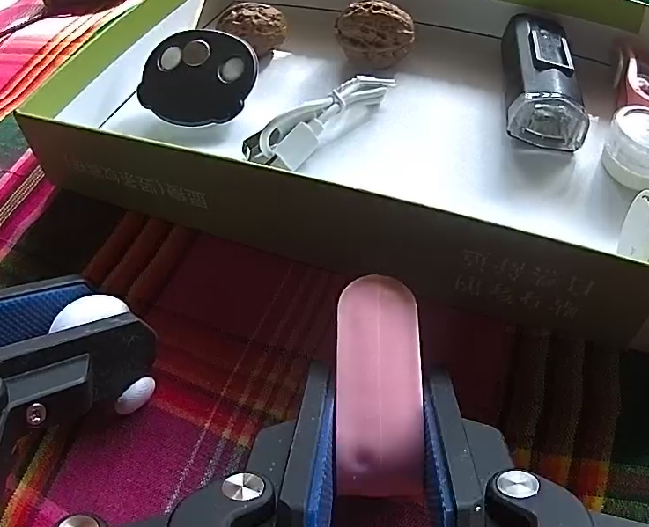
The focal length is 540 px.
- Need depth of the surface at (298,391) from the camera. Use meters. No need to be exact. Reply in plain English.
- I'd say 0.13 m.
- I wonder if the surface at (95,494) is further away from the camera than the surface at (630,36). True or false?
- False.
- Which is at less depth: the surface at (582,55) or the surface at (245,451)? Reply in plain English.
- Pretty sure it's the surface at (245,451).
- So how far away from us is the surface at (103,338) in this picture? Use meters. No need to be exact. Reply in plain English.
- Close to 0.12 m.
